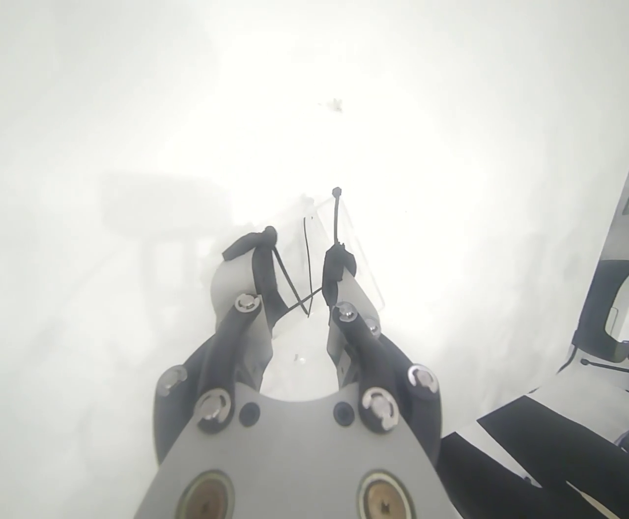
1. Could you tell me how far apart pixel (135, 268) and pixel (145, 155) really are in meters? Roughly is fine. Number only.
0.07
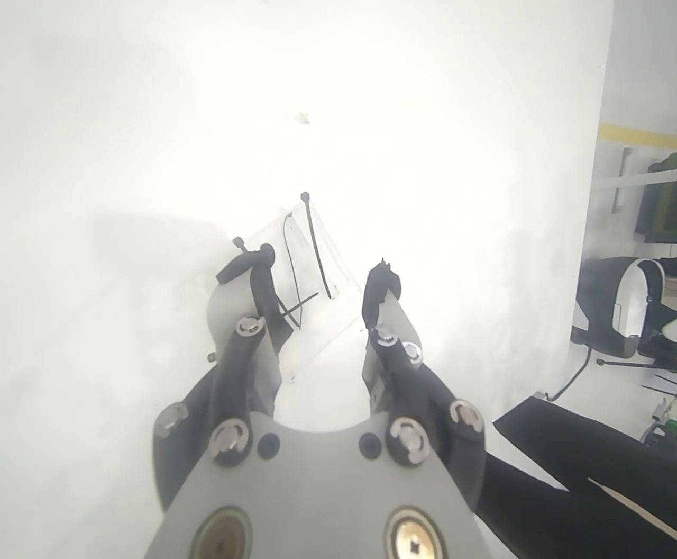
2. Could you tell me how far apart pixel (119, 186) and the small pale scrap at pixel (303, 118) really are in meters? Roughly is fine. Number only.
0.13
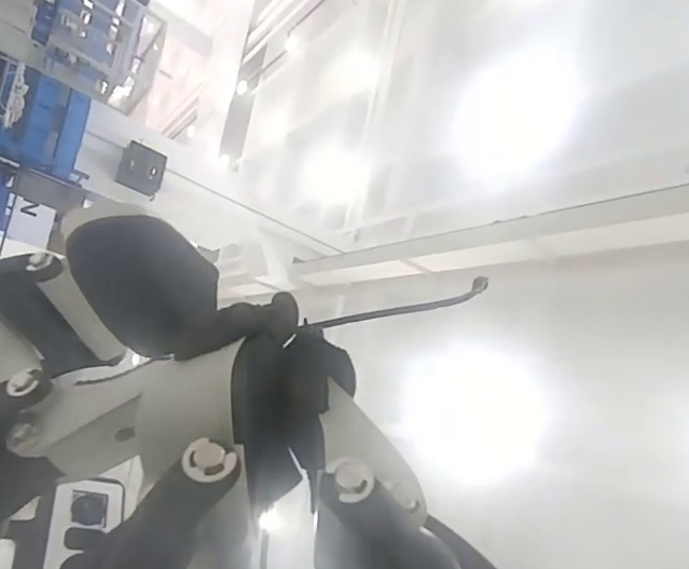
3. Could you tell me how far apart pixel (545, 567) and pixel (681, 432) really are in meters? Roughly is fine. Number only.
1.84
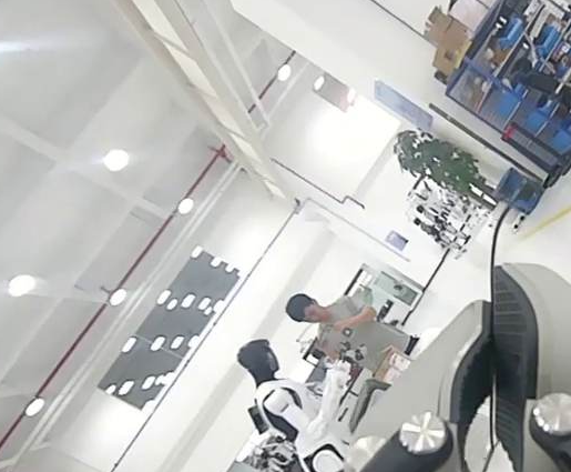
4. Could you tell me how far apart pixel (197, 288) and pixel (569, 26) really are in meters? Roughly is fine. Number only.
6.89
